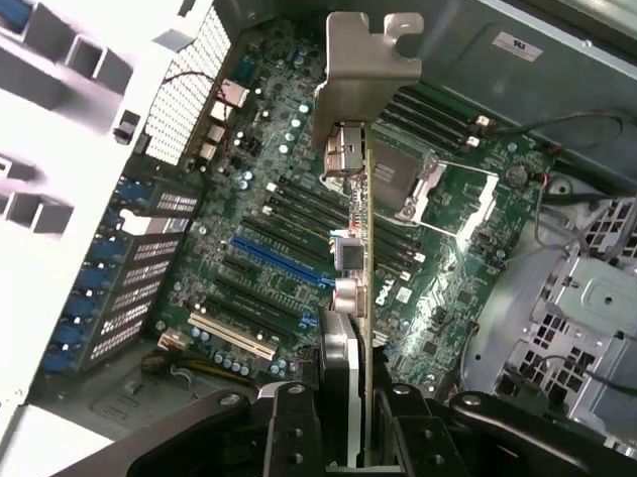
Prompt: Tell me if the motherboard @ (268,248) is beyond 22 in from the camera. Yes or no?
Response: No

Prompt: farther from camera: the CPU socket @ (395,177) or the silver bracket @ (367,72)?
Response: CPU socket

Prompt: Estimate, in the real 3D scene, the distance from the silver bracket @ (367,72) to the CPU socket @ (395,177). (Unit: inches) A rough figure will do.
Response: 11

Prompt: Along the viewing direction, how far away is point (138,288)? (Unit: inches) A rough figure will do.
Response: 13

